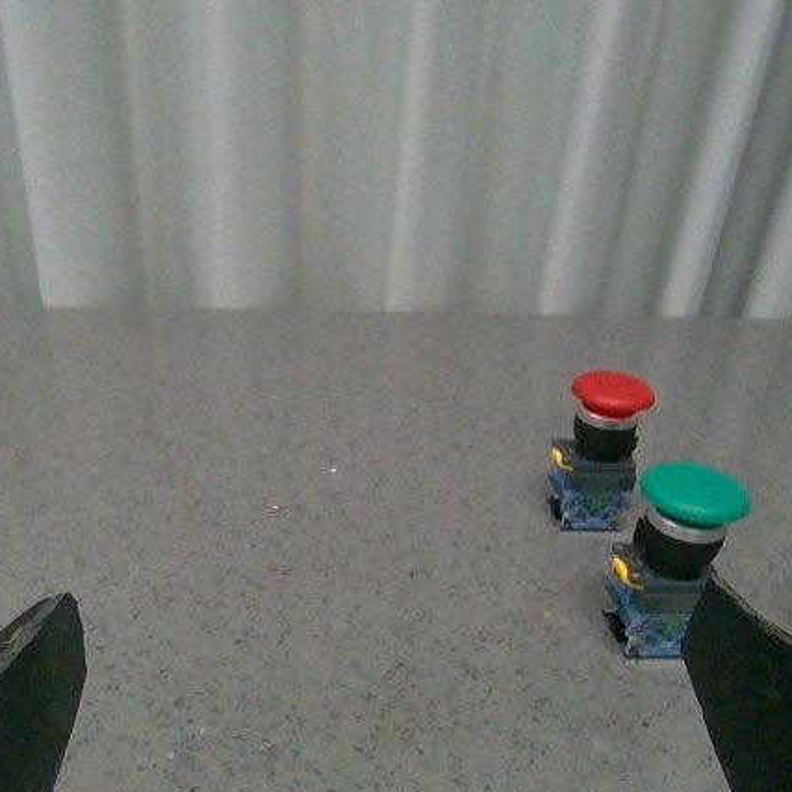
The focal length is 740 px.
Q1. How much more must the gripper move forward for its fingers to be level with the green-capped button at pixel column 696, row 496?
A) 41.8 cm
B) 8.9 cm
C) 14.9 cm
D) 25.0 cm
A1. C)

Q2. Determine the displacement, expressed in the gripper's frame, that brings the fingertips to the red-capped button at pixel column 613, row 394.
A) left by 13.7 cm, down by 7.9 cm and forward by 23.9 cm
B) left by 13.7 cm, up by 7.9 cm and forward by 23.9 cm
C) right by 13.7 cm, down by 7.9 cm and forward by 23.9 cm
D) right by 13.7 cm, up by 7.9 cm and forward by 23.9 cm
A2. C)

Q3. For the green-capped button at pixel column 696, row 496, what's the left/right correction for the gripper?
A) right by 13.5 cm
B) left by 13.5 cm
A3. A)

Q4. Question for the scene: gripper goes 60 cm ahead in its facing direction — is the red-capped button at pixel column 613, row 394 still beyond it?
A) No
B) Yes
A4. A)

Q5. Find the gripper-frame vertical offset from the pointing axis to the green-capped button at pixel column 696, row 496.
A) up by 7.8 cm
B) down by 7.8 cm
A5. B)

